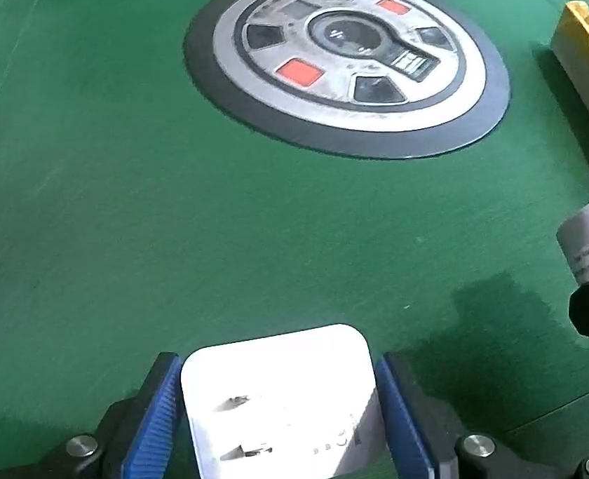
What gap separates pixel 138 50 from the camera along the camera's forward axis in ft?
0.85

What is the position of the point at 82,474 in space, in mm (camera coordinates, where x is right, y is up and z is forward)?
(-40, -44, 66)

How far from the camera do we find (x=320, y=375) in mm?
103

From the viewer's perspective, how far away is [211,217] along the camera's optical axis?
0.639 ft

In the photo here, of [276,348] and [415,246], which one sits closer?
[276,348]

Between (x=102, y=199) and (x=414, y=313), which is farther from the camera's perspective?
(x=102, y=199)

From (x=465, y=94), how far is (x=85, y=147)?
0.23m

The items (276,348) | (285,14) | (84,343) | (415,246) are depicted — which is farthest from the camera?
(285,14)

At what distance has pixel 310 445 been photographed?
0.10m

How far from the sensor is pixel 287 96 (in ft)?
0.77

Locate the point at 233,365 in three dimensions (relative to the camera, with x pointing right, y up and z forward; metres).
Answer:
(-0.014, -0.030, 0.099)

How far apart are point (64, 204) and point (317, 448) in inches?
6.75

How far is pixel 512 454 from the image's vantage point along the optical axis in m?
0.07

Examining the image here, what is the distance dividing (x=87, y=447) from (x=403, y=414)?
6.8cm

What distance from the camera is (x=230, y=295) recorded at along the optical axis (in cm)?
17.6

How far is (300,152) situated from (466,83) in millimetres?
130

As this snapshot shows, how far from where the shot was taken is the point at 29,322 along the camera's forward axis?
0.539 feet

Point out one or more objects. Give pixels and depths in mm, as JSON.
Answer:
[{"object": "green table", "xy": [90, 211], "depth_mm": 194}, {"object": "white plug adapter", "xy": [283, 411], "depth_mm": 97}]
